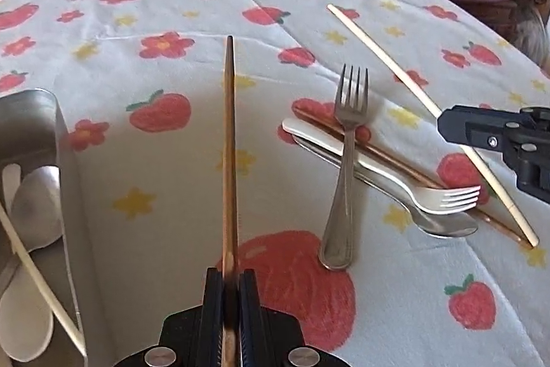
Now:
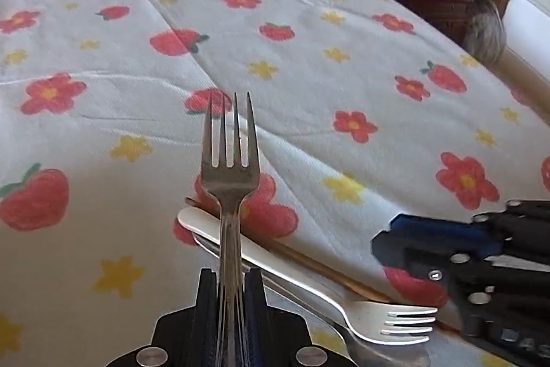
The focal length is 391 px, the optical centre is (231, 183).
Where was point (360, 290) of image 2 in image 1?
[422, 179]
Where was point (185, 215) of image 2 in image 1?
[287, 123]
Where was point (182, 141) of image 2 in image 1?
[279, 80]
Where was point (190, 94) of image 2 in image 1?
[281, 50]
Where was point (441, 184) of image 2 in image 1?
hidden
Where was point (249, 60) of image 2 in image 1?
[324, 31]
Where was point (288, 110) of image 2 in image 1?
[358, 65]
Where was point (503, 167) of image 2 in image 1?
hidden
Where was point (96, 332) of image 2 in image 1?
[219, 197]
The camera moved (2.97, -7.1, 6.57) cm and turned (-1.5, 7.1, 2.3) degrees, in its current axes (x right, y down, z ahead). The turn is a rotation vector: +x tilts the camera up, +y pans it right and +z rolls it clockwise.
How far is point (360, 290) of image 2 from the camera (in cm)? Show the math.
Match in image 1: (422, 179)
Lens distortion: too large to triangulate
Estimated depth ≈ 20.0 cm
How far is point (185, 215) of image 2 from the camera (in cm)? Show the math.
Match in image 1: (287, 123)
Lens distortion: small
Without the rotation = (287, 123) rotated by (1.5, -7.1, -2.3) degrees = (236, 112)
Disparity in y = 112 - 215 = -103 px
Pixels from centre = 112 - 183 = -71 px
Depth = (focal length × move down - pixels from centre × move ahead) / disparity = (391 × (-7.1) - (-71) × 6.57) / (-103) = (-2776.1 - (-466.47)) / (-103) = -2309.63 / (-103) = 22.4 cm
